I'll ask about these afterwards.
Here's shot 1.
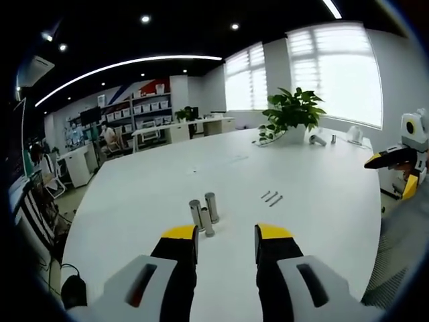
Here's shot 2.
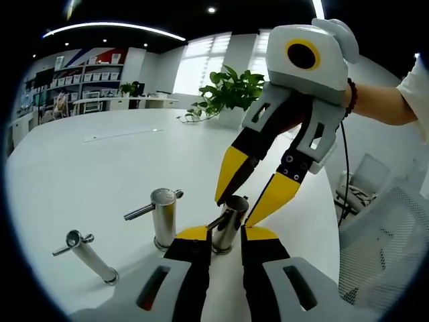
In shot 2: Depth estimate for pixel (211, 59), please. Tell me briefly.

Its depth is about 2.78 meters.

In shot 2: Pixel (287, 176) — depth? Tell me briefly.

Pixel (287, 176) sits about 0.09 meters away.

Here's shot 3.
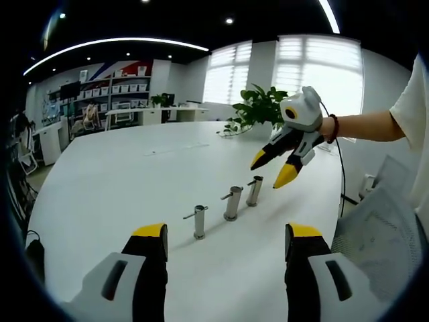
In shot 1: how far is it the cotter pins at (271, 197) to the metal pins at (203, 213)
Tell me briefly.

I'd say 0.19 meters.

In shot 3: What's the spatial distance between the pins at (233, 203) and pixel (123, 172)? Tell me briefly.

Looks like 0.31 meters.

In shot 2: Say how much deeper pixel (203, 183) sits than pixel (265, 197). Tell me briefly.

Around 0.14 meters deeper.

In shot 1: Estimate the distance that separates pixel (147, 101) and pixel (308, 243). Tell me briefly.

Roughly 5.39 meters.

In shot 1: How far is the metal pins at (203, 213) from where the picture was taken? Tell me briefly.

Close to 0.23 meters.

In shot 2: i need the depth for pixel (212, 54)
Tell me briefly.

Roughly 2.72 meters.

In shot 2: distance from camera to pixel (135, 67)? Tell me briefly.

Maybe 3.34 meters.

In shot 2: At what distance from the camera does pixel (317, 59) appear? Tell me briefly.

0.06 meters, roughly.

